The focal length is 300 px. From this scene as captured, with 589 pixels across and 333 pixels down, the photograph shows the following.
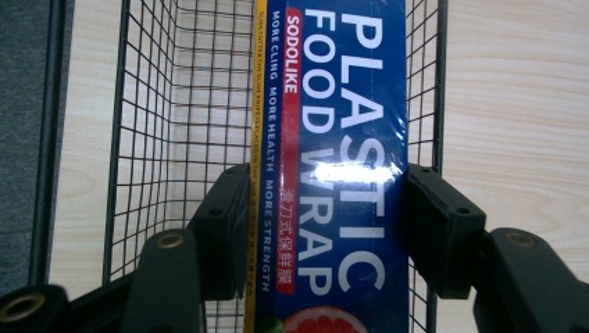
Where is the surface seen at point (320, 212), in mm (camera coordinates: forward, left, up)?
(87, -7, -13)

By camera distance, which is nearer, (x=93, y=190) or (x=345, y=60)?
(x=345, y=60)

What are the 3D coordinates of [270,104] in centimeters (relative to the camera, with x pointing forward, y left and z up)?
(9.0, 0.7, 1.9)

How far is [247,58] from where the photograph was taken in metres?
0.211

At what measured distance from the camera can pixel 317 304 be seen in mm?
83

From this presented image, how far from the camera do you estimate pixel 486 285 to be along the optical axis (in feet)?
0.217

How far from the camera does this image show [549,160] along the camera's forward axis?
0.240 meters

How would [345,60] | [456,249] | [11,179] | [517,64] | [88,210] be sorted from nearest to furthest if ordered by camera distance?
1. [456,249]
2. [345,60]
3. [88,210]
4. [517,64]
5. [11,179]

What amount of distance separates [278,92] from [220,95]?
13.0 cm

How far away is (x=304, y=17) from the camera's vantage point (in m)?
0.095

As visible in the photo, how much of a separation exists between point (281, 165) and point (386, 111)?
0.124 feet

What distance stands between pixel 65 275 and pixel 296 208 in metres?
0.196

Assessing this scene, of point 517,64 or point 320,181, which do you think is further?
point 517,64

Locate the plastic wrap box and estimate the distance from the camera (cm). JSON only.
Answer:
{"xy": [334, 139], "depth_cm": 9.1}

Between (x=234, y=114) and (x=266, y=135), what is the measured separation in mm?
128

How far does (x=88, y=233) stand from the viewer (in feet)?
0.650

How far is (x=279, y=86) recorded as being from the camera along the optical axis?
0.091 meters

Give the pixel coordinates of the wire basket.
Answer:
(172, 104)

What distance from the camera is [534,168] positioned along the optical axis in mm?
238
